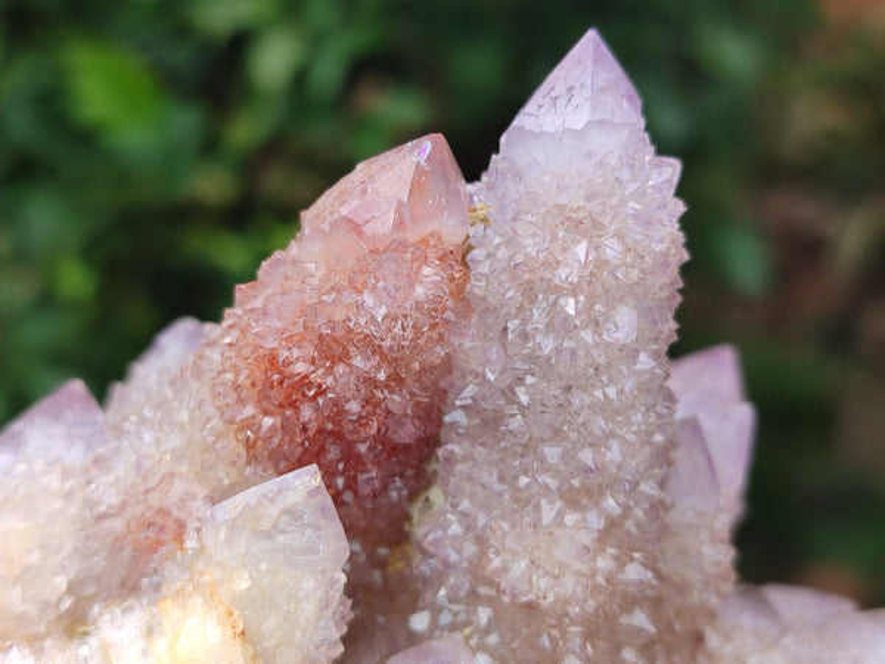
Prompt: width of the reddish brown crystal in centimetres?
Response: Width-wise, the reddish brown crystal comes in at 2 cm.

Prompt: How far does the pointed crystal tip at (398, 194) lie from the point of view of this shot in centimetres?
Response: From where the picture was taken, the pointed crystal tip at (398, 194) is about 13 cm away.

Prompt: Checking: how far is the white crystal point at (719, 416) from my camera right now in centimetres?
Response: The distance from the camera to the white crystal point at (719, 416) is 16 cm.

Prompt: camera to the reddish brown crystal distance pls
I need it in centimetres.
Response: Looking through the camera, the reddish brown crystal is about 13 cm away.

